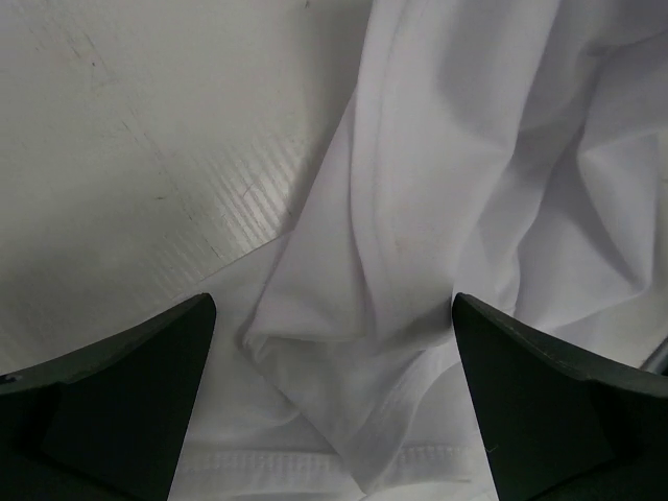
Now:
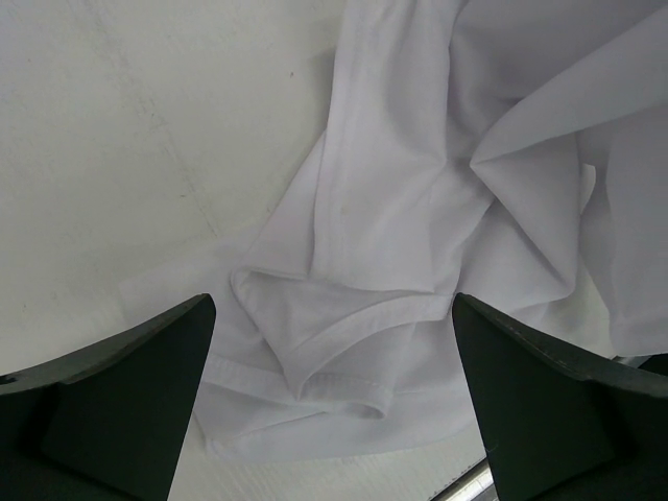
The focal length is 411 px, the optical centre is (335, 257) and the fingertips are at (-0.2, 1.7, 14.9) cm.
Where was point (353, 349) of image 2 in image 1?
[421, 405]
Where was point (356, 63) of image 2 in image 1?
[402, 19]
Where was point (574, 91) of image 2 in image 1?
out of view
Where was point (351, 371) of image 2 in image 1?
[425, 436]
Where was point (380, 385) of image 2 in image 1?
[464, 449]
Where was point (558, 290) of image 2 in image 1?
[627, 288]
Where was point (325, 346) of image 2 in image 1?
[392, 413]
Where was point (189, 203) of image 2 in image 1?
[171, 205]
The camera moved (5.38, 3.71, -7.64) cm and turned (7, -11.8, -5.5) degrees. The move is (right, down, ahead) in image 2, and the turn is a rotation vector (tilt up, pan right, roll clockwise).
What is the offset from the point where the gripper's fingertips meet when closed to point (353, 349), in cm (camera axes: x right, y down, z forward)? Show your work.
In image 1: (421, 405)
Lens distortion: small
Without the rotation = (421, 405) rotated by (-7, 11.8, 5.5) degrees = (503, 490)
Parallax in x = 503 - 353 = 150 px
Pixels from centre = 503 - 335 = 168 px
Depth = (focal length * move right - pixels from centre * move ahead) / parallax = (411 * 5.38 - 168 * (-7.64)) / 150 = (2211.18 - (-1283.52)) / 150 = 3494.7 / 150 = 23.3 cm
Right of the camera = (x - centre x) * depth / focal length = (353 - 335) * 23.3 / 411 = 1.0 cm
Down from the camera = (y - centre y) * depth / focal length = (349 - 257) * 23.3 / 411 = 5.2 cm
Offset = (right, down, depth) - fingertips = (1.0, 5.2, 23.3) - (-0.2, 1.7, 14.9) = (1.2, 3.5, 8.4) cm
If I closed now, would that point be between the fingertips? no
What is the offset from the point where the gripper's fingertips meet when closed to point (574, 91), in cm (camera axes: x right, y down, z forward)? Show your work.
In image 1: out of view, so can't triangulate
Estimated depth: about 20.0 cm
Right of the camera: about 11.8 cm
Down from the camera: about -8.2 cm
Offset = (right, down, depth) - fingertips = (11.8, -8.2, 20.0) - (-0.2, 1.7, 14.9) = (12.0, -9.9, 5.1) cm
If I closed now, would that point be between the fingertips? no
